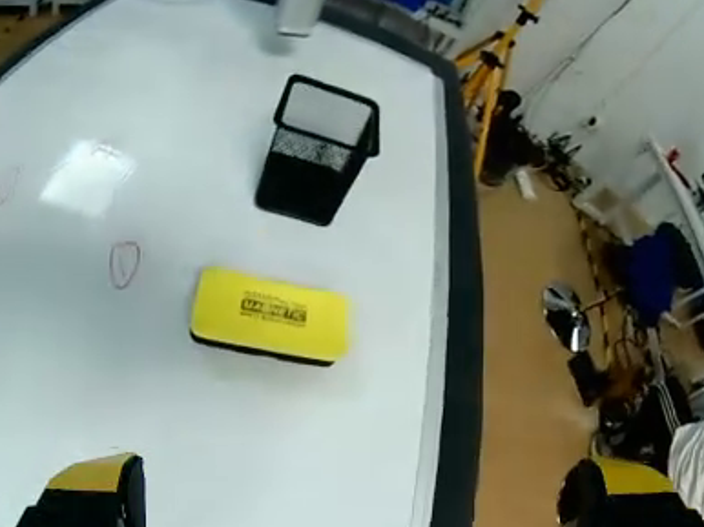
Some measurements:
What is the true length of the bright yellow rectangular eraser at (245, 314), not its size in pixels? Give it in centimetres.
=> 10.8
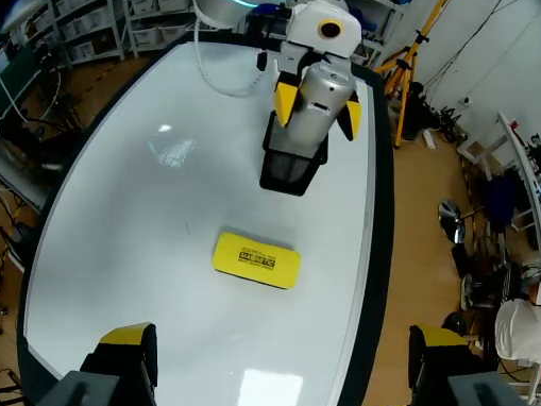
What is the true length of the yellow eraser at (242, 257), not its size in pixels? Give it in centimetres.
=> 10.8
